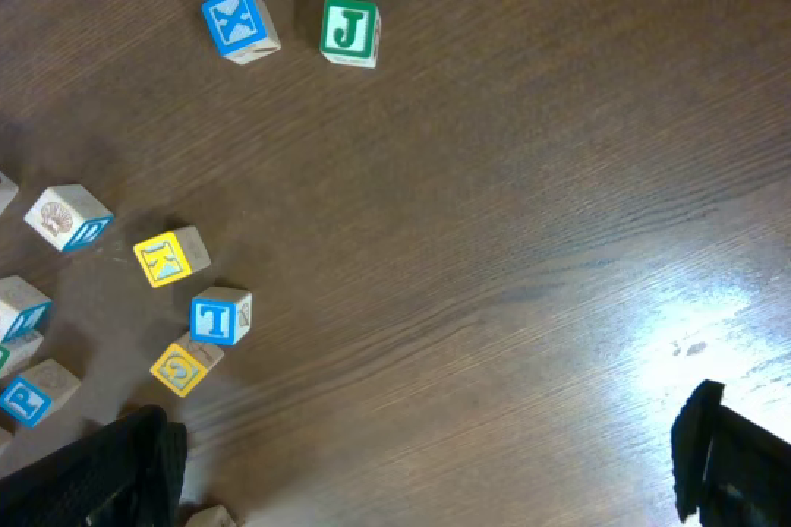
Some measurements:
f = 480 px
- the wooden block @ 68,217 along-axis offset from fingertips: 21.5 centimetres
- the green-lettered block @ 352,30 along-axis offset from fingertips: 23.4 centimetres
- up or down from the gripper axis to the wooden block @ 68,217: Down
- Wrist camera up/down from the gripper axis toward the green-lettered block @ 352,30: Up
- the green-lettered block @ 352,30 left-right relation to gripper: Left
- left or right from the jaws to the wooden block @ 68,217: Left
